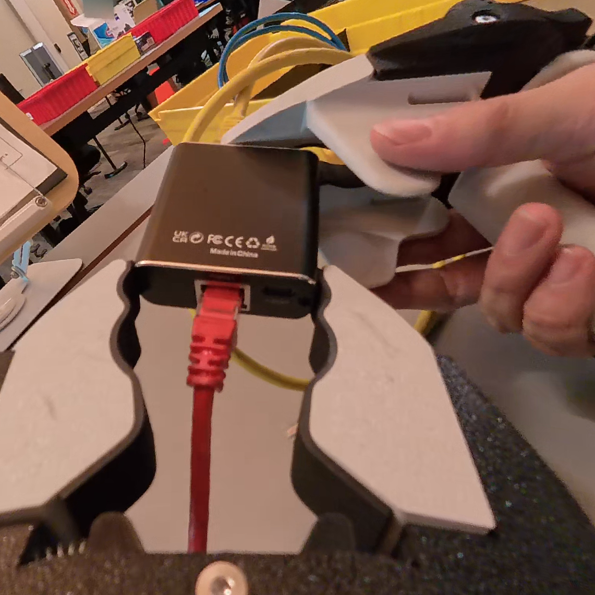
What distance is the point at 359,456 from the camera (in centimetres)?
7.1

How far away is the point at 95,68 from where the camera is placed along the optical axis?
1680mm

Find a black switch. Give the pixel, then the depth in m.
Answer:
(234, 202), 0.128 m

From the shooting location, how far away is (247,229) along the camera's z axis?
0.402 feet

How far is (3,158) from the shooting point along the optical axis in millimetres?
403

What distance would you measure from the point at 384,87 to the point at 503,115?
0.038m

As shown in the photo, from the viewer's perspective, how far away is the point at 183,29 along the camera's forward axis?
6.307 ft

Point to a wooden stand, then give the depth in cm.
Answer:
(61, 159), 44.3 cm

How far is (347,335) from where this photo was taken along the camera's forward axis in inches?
3.86

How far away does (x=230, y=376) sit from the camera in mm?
276

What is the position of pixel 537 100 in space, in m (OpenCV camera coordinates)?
(0.063, -0.054, 0.130)

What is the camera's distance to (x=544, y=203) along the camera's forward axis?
5.94 inches

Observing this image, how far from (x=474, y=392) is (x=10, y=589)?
3.19 inches

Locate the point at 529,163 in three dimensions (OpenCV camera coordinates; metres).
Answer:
(0.073, -0.045, 0.155)

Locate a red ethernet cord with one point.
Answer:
[204, 348]

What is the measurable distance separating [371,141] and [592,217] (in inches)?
2.82

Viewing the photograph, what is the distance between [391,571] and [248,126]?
13.6 centimetres
